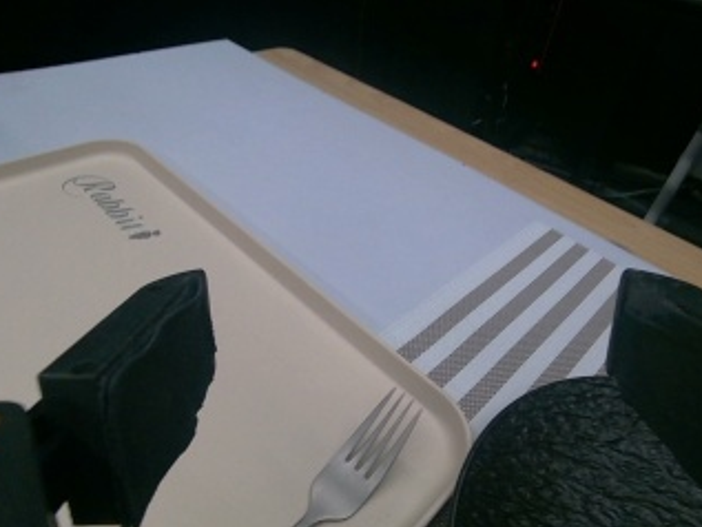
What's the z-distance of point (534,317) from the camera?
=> The picture puts point (534,317) at a depth of 0.312m.
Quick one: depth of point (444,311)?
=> The depth of point (444,311) is 0.309m.
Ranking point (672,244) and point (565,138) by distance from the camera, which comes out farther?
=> Comparing point (565,138) and point (672,244), the more distant object is point (565,138).
